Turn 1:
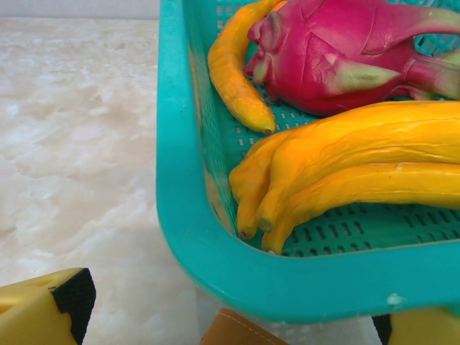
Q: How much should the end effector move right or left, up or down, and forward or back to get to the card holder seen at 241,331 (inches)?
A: 0.2 in right, 2.2 in down, 0.8 in forward.
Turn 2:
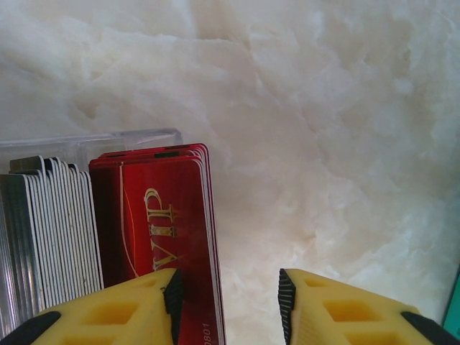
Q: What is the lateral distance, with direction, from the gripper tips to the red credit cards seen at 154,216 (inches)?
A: 1.0 in left.
